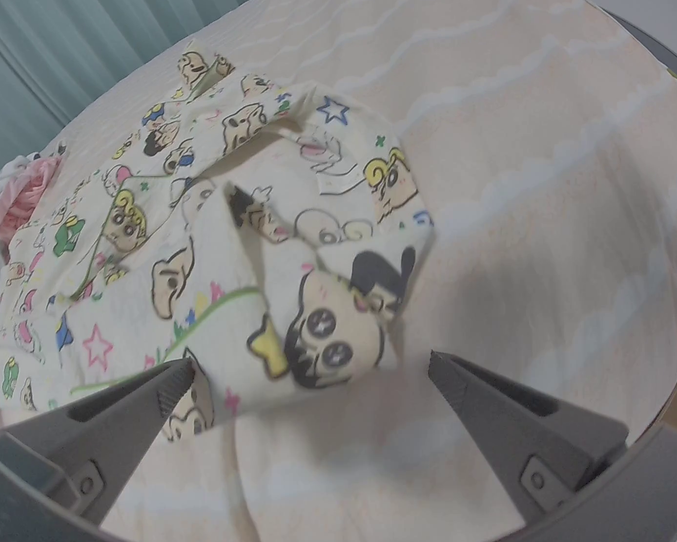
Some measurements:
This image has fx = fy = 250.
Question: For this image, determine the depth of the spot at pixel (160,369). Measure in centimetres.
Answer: Approx. 7.1 centimetres.

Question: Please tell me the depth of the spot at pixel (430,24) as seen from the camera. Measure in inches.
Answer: Approx. 6.4 inches.

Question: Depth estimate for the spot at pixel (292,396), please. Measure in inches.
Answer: Approx. 3.2 inches.

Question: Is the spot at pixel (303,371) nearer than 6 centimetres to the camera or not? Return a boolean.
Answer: False

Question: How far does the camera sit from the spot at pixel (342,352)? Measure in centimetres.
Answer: Approx. 8.4 centimetres.

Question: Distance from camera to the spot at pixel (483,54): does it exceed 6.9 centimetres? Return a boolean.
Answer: True

